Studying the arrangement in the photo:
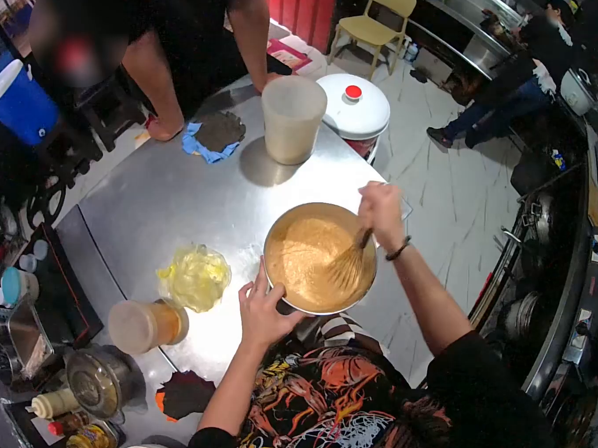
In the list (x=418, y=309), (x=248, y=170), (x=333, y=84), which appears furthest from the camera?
(x=333, y=84)

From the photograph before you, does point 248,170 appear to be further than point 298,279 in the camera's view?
Yes

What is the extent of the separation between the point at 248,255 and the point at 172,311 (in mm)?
215

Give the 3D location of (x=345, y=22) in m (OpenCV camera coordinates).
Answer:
(0.343, -1.417, 1.492)

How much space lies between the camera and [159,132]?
658 mm

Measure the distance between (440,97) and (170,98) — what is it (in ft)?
6.956

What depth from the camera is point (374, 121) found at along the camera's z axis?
0.794 meters

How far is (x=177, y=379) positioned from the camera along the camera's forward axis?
49.3cm

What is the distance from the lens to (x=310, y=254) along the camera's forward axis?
59.8 centimetres

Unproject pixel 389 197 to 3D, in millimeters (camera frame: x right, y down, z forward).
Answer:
(129, -38, 370)

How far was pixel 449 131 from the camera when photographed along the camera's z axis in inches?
67.13

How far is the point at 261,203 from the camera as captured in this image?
25.09 inches

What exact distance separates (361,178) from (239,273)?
1.272 ft

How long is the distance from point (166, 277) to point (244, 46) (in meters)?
0.589

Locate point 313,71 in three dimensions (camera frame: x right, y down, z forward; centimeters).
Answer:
(12.0, -117.2, 184.4)

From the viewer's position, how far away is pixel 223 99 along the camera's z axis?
0.714m

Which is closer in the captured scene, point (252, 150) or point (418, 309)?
point (418, 309)

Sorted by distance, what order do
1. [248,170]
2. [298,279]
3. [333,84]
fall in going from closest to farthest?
[298,279] < [248,170] < [333,84]

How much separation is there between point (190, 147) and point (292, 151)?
27.3 cm

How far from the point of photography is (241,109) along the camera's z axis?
0.707 m

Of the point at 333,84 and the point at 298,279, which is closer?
the point at 298,279

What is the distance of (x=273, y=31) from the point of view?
189.1 centimetres

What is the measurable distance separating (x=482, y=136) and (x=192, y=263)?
7.114 ft
